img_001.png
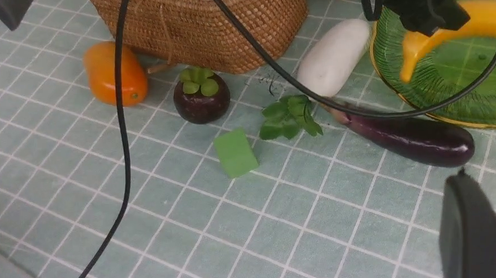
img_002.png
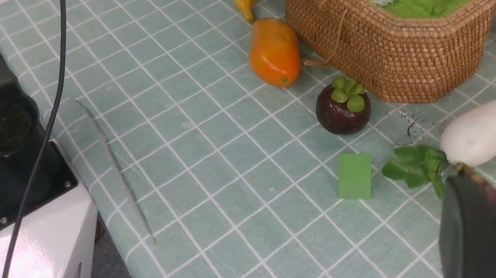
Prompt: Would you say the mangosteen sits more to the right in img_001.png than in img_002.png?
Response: No.

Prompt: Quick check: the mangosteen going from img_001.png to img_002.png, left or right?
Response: Right.

